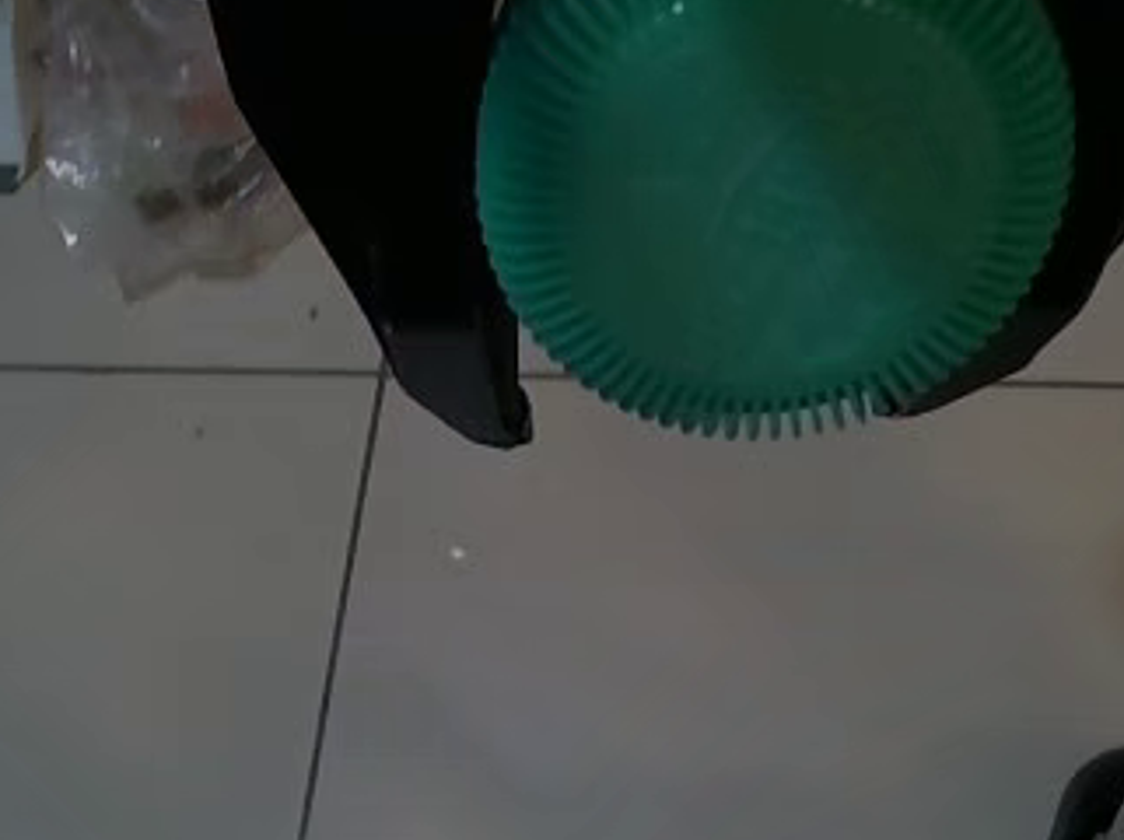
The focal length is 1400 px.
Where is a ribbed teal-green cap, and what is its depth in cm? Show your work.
Position in the image: (775, 127)
Endpoints: (481, 119), (1069, 119)
Apparent size = 1069 - 481 = 588 px
Real size ≈ 2.9 cm
Depth = focal length · real size / apparent size = 1400 · 2.9 / 588 = 6.9 cm
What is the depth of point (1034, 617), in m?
0.593
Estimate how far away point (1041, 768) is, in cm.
57.6
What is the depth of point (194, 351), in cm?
67.1
